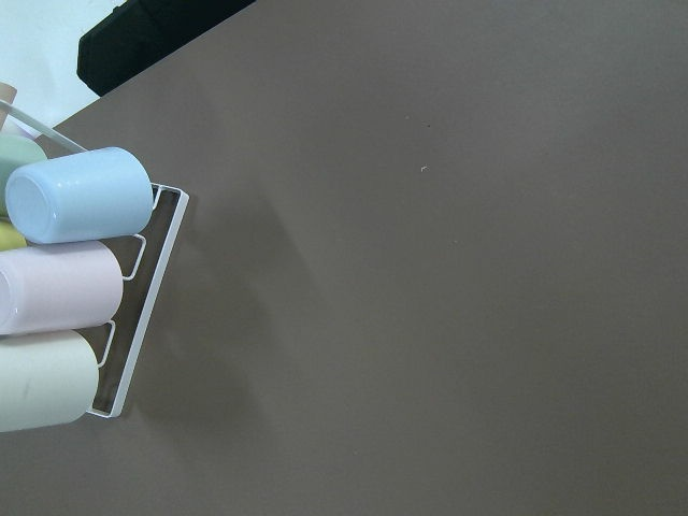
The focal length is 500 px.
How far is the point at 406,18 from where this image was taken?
0.51 m

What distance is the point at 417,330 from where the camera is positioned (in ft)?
1.43

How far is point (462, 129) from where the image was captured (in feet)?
1.55

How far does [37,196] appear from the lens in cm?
35.7

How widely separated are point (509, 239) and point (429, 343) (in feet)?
0.38

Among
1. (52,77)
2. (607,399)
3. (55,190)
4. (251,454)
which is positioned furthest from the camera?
(52,77)

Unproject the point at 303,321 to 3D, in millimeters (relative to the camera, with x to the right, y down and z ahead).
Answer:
(-37, 56, 457)

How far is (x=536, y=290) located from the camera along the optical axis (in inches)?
16.79

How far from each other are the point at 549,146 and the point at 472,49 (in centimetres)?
12.5

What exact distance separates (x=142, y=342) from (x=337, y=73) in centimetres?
32.9

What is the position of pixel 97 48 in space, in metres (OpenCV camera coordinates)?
(-0.266, -0.228, 0.536)

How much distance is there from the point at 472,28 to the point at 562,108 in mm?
122

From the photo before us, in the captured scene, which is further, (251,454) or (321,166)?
(321,166)

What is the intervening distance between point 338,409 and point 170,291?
199 millimetres

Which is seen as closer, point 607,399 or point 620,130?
point 607,399

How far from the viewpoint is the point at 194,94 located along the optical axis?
0.54 meters

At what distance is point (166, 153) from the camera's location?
0.53 metres

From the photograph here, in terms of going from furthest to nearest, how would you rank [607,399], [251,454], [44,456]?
1. [44,456]
2. [251,454]
3. [607,399]

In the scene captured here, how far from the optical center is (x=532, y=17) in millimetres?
487

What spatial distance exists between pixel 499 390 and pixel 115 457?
13.75 inches

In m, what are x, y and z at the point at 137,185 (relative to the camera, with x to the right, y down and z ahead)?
(-0.167, -0.061, 0.402)

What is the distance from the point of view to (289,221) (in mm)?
482

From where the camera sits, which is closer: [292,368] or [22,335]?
[22,335]
